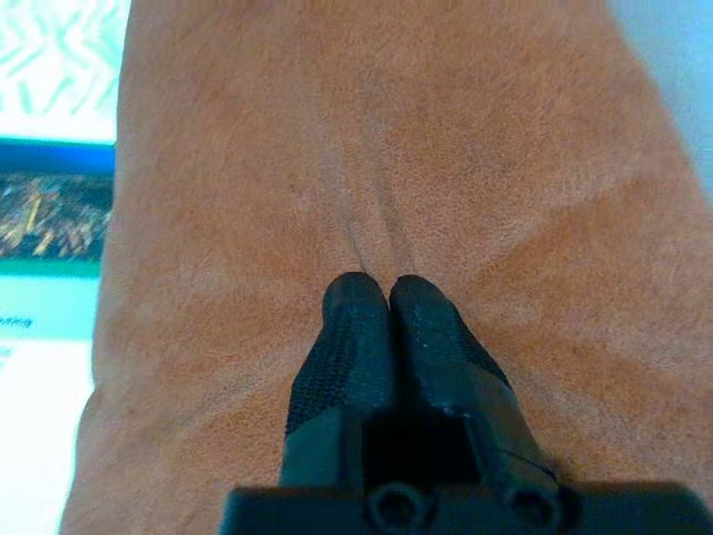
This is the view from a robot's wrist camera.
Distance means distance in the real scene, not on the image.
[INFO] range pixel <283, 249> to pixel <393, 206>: 30 millimeters
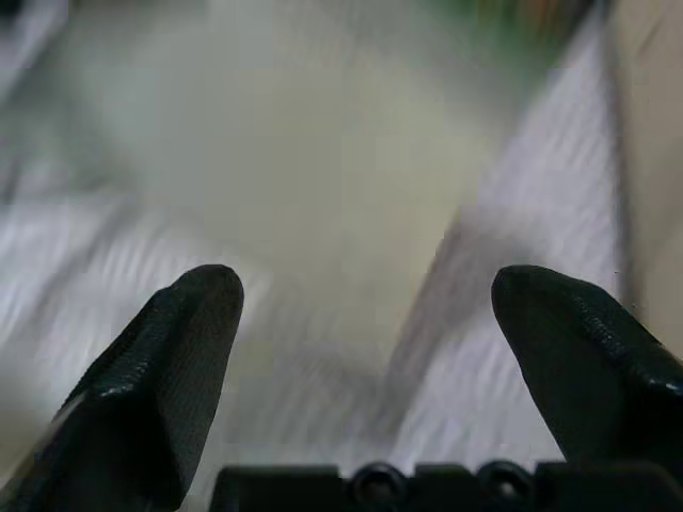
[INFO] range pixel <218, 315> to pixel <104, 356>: 25 millimeters
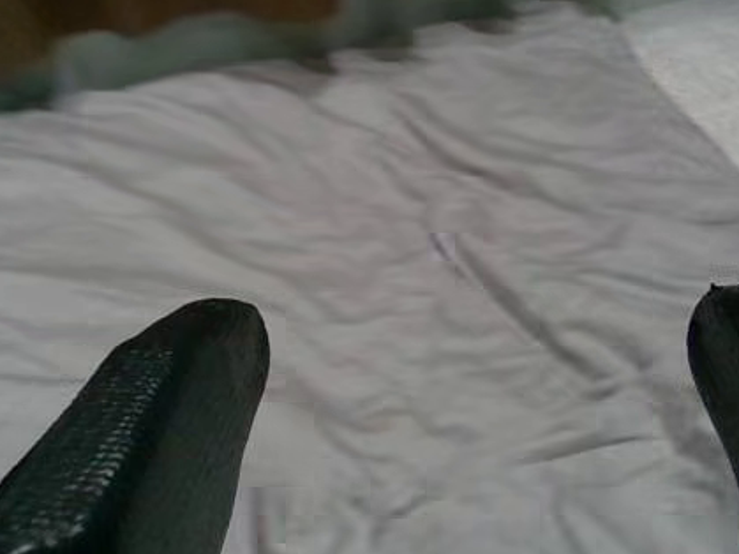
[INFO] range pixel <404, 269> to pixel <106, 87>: 572 millimeters
